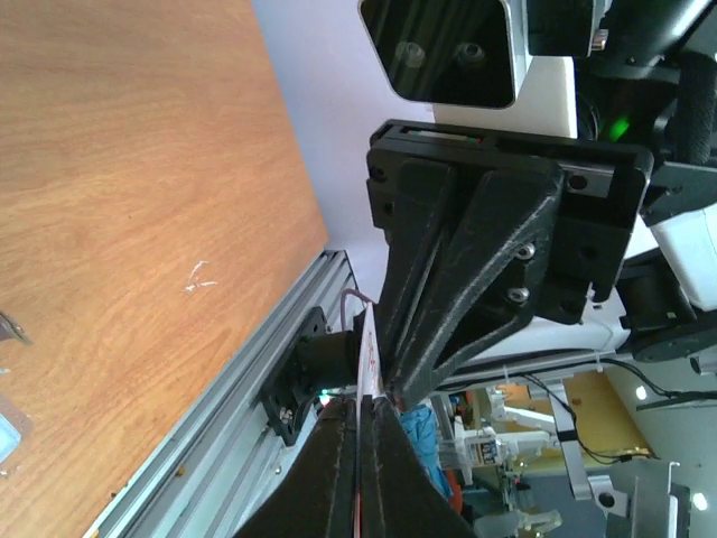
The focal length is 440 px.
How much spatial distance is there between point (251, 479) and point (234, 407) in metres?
0.063

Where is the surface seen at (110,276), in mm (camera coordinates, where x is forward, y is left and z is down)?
(279, 156, 7)

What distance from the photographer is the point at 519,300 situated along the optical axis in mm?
159

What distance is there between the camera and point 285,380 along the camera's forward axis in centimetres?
44.6

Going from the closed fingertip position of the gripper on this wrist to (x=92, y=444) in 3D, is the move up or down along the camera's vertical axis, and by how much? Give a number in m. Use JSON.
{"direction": "down", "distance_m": 0.065}

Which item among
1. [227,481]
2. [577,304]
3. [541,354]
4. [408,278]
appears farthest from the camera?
[541,354]

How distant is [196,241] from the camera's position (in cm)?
37.5

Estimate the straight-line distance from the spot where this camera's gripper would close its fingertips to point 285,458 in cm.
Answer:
37.2

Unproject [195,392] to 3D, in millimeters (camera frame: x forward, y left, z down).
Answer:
(332, 121, 97)

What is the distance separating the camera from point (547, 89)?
143 mm

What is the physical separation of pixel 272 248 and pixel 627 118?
0.388 metres

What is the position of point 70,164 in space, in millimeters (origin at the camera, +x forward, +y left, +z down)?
(267, 175, -62)

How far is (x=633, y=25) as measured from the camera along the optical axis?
164 millimetres

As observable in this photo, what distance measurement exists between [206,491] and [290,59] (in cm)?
59.6

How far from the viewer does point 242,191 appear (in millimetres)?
474

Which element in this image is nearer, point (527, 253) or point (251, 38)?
point (527, 253)

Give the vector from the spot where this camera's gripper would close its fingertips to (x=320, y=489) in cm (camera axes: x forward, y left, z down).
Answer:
(-3.7, 0.5, -0.4)

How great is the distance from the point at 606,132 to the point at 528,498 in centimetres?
348.5

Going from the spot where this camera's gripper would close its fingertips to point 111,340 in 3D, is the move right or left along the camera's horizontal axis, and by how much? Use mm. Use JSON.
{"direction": "left", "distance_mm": 150}

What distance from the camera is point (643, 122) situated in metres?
0.204

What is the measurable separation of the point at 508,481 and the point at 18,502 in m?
3.531

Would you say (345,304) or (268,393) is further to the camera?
(345,304)

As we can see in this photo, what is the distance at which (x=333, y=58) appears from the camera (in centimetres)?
66.3

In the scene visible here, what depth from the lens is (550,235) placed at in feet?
0.493

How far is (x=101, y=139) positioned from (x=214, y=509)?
10.84 inches

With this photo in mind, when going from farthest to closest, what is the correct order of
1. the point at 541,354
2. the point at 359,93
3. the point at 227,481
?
the point at 541,354 → the point at 359,93 → the point at 227,481

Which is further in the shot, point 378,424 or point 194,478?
point 194,478
